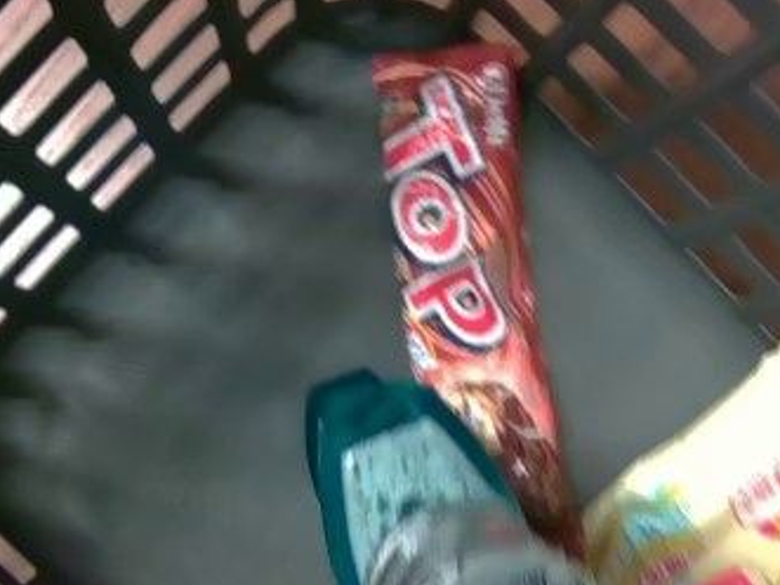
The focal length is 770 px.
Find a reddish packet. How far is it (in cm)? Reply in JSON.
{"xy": [451, 114], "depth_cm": 24.5}
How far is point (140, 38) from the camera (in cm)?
19.0
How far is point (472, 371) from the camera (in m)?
0.26
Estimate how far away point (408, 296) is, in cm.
25.9
